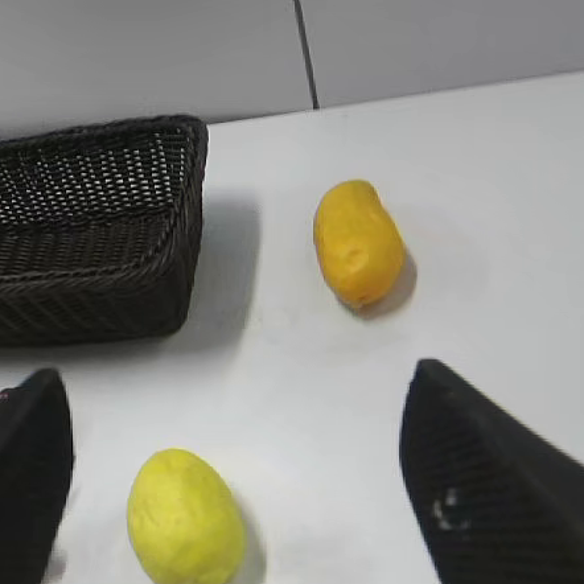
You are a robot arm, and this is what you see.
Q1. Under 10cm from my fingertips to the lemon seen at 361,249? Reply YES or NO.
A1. NO

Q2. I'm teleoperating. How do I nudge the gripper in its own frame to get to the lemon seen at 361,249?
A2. 8.9cm to the right, 8.8cm down, 31.0cm forward

